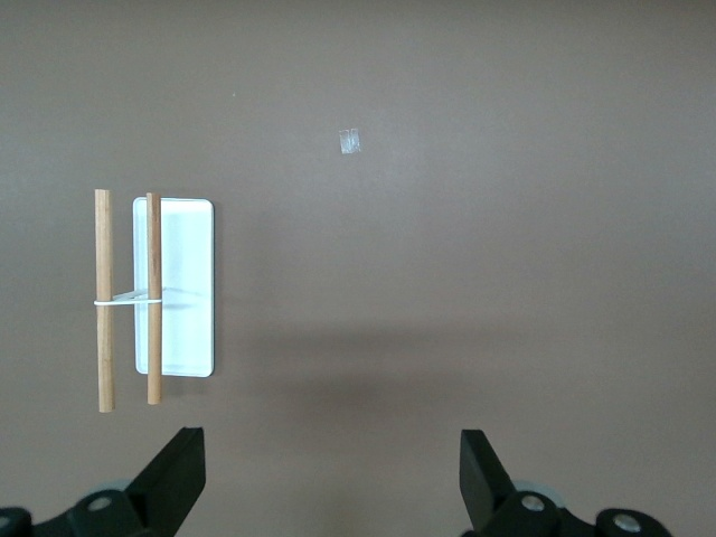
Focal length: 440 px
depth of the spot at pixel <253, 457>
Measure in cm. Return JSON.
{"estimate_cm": 61.0}
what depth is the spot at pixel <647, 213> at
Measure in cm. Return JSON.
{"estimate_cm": 55.4}
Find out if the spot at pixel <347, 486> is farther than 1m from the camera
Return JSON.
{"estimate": false}
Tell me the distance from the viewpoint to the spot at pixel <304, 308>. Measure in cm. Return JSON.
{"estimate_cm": 58.4}
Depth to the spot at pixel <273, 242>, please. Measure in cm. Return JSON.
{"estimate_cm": 57.6}
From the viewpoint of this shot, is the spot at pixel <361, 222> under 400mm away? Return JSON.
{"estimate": false}
